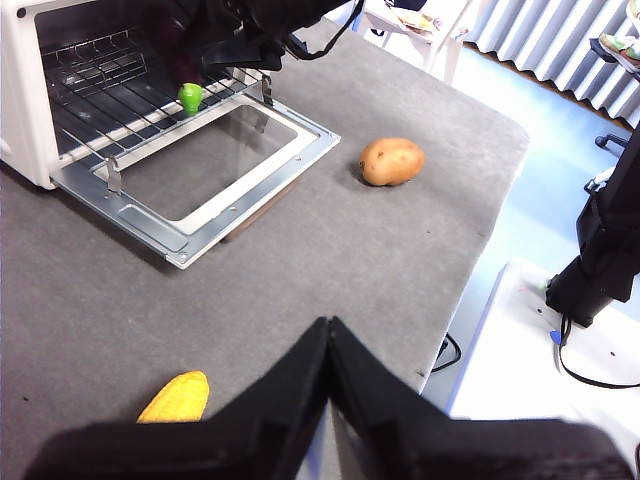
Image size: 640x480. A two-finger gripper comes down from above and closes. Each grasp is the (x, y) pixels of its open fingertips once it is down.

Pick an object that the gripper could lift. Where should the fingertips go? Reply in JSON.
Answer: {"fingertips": [[362, 146], [387, 187]]}

